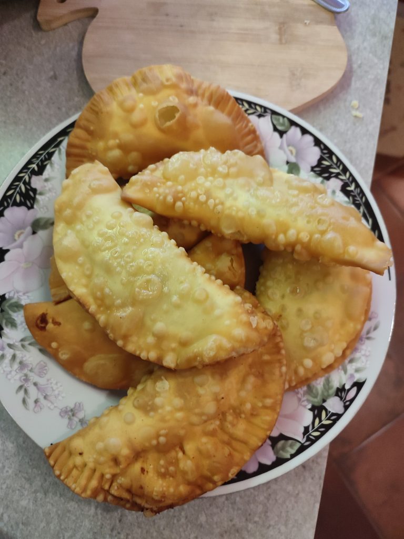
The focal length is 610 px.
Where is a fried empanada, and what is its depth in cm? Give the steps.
Pixel: (258, 206)
Edges: (137, 174), (389, 249)
Size in the image = sqrt((389 - 137)**2 + (249 - 174)**2) = 263 px
Physical size ~ 16.0 cm
Depth = focal length * physical size / size in the image = 610 * 16.0 / 263 = 37.1 cm
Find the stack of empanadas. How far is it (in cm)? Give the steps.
Pixel: (189, 295)
Edges: (173, 506), (202, 82)
Size in the image = sqrt((202 - 173)**2 + (506 - 82)**2) = 425 px
Physical size ~ 25.7 cm
Depth = focal length * physical size / size in the image = 610 * 25.7 / 425 = 36.9 cm
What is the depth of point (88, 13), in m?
0.540
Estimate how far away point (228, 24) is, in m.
0.526
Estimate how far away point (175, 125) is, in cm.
39.6
